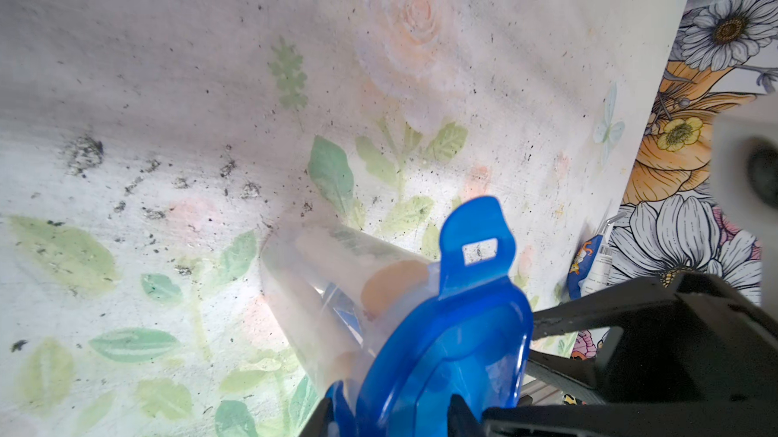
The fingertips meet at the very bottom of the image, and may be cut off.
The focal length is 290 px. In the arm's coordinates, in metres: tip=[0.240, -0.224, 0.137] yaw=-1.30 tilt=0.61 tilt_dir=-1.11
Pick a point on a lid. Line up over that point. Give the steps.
Lid: at (437, 357)
Where the gripper would land: (394, 415)
Gap right in the image ≈ 0.012 m
Gap up in the image ≈ 0.020 m
Image right, in the arm's axes = (cos(yaw), sin(yaw)) = (cos(-1.30), sin(-1.30)) = (0.267, -0.964)
Image up, in the arm's axes = (-sin(yaw), cos(yaw)) = (0.964, 0.267)
Move = gap right × image right + gap up × image up = 0.012 × (0.267, -0.964) + 0.020 × (0.964, 0.267) = (0.022, -0.006) m
Goal = tip + move = (0.240, -0.224) + (0.022, -0.006) = (0.262, -0.230) m
Distance to move = √(0.022² + (-0.006)²) = 0.023 m
Lined up before moving (within 0.02 m)? 0.023 ≥ 0.02, so no
